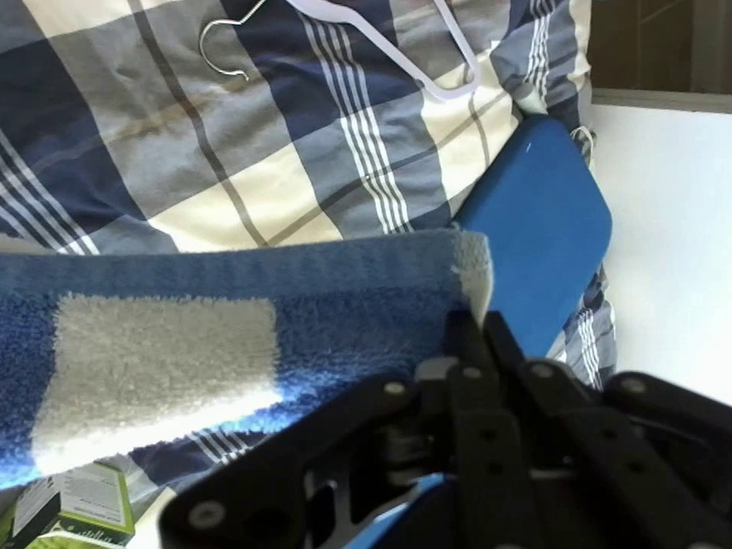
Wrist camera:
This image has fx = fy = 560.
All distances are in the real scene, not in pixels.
(1) Tell me the distance between point column 575, row 287 and point column 199, row 347.
Solution: 0.793 metres
(2) Tell me the distance between point column 335, row 389 and point column 499, row 348.
Solution: 0.046 metres
(3) Tell me the distance between point column 444, row 75 and point column 473, row 165.
Solution: 0.117 metres
(4) Hey, which is nearer the camera, point column 575, row 287 or point column 335, row 389?
Solution: point column 335, row 389
(5) From where this photo was taken, how far away is point column 199, row 347?
Solution: 0.150 metres
(6) Camera-to-point column 455, row 467 range?
Solution: 0.089 metres
